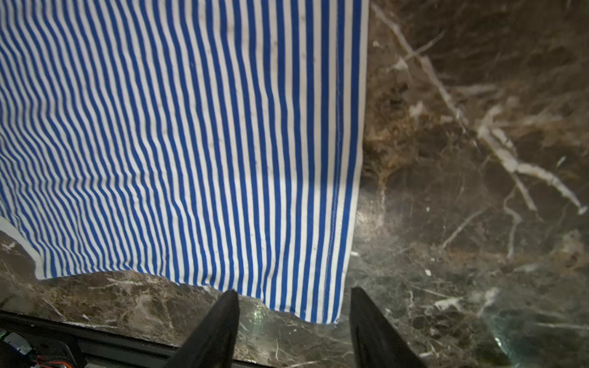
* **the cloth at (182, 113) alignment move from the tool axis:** 3 inches to the left, 2 inches up
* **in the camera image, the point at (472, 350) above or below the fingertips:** below
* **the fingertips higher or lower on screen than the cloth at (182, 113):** lower
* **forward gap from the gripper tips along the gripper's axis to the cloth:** 4 inches
